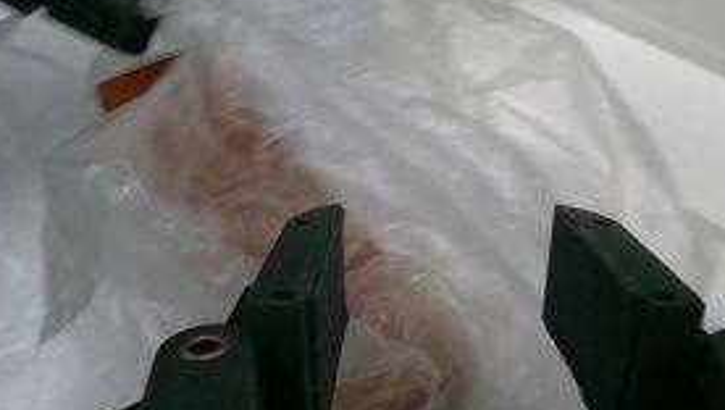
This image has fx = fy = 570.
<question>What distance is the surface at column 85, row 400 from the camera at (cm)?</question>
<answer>Its depth is about 20.1 centimetres.</answer>
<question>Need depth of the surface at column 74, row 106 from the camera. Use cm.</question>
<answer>The camera is 31.1 centimetres from the surface at column 74, row 106.</answer>
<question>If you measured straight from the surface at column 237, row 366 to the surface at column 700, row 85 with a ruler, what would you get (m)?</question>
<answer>It's about 0.324 metres.</answer>
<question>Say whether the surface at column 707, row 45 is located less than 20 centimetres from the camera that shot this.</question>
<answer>No.</answer>
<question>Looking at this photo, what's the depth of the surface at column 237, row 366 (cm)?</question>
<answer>Approximately 6.6 centimetres.</answer>
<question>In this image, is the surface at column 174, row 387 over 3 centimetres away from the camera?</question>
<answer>Yes.</answer>
